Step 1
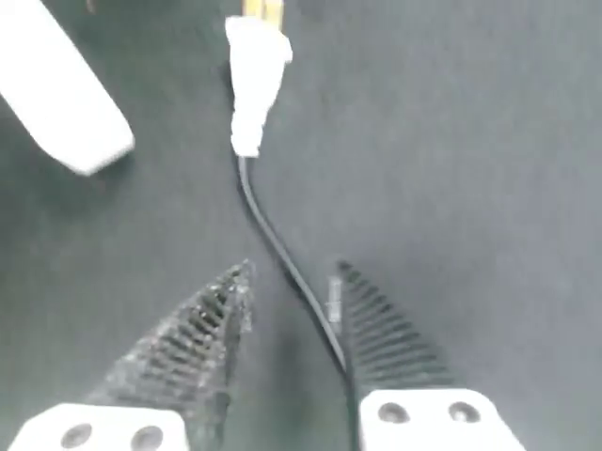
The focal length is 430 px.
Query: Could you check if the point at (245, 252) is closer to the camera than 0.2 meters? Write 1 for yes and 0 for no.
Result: 1
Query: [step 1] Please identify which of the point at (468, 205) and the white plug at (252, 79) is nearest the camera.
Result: the white plug at (252, 79)
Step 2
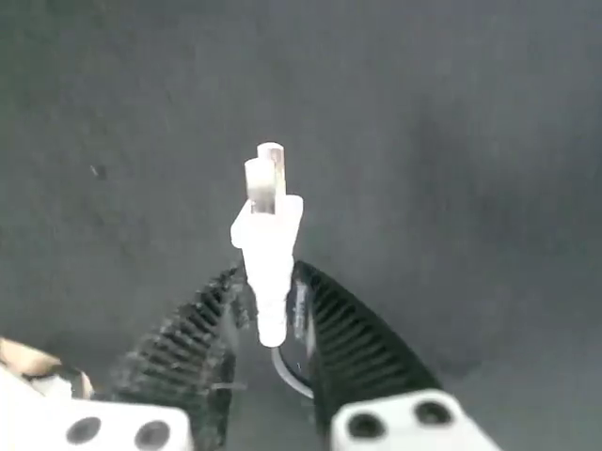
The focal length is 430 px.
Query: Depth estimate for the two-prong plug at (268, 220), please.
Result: approx. 0.108 meters
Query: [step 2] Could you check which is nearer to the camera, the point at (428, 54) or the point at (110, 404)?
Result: the point at (110, 404)
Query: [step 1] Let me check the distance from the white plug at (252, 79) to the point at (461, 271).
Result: approx. 0.123 meters
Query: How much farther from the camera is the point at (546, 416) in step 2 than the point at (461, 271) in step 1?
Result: 0.073 meters
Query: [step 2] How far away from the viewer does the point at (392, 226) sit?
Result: approx. 0.208 meters
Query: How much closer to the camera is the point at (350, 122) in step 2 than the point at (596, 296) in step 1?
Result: 0.032 meters
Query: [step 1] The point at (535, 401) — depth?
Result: approx. 0.208 meters
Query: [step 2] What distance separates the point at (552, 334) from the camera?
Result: approx. 0.237 meters
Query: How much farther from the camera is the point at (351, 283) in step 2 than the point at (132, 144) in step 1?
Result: 0.072 meters
